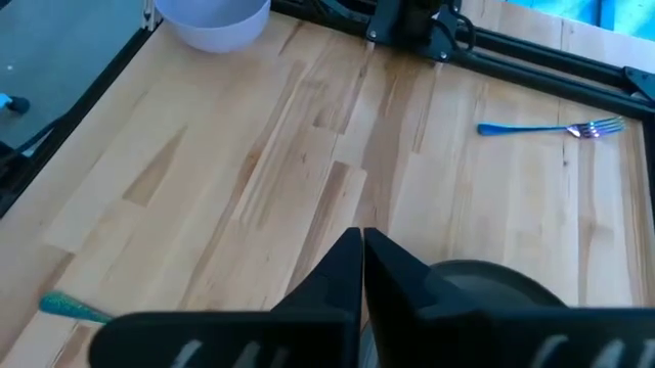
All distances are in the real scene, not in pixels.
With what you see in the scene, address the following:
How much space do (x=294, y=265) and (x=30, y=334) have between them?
0.840ft

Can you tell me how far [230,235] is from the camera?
36.9 cm

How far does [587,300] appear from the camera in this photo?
0.373m

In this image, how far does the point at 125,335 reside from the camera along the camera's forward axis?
3.5 centimetres

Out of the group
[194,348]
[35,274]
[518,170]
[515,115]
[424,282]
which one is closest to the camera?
[194,348]

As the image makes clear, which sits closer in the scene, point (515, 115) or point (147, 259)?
point (147, 259)

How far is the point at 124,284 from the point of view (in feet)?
1.110

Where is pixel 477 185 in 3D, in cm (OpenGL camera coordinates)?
(18.4, -0.1, -42.4)

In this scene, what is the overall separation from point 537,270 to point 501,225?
0.063 meters

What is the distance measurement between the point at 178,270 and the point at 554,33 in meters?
0.670

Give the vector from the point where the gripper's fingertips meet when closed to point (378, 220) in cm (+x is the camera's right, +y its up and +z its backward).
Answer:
(4.2, -2.3, -28.3)

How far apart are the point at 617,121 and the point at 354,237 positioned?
581mm

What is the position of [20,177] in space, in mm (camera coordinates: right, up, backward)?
(-353, 8, -372)

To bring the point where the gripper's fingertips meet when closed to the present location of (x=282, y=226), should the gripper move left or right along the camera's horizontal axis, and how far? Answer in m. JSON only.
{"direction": "left", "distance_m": 0.068}

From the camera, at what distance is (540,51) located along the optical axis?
51.2 cm

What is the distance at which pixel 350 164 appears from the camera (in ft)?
1.381

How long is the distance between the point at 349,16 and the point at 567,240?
0.426 meters

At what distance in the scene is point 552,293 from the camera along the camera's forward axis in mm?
348

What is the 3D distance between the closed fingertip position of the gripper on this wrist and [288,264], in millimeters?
268

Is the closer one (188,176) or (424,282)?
(424,282)

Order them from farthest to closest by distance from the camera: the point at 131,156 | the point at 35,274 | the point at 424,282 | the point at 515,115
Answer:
1. the point at 515,115
2. the point at 131,156
3. the point at 35,274
4. the point at 424,282

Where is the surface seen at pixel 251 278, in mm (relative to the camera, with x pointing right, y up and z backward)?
(-87, -100, -352)

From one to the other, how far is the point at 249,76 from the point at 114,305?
322 millimetres

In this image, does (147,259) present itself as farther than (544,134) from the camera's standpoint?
No

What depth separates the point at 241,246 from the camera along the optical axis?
36.5 cm

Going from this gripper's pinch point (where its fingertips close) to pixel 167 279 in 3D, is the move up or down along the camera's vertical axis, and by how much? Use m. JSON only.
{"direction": "down", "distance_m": 0.081}

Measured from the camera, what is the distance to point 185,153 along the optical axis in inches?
16.02
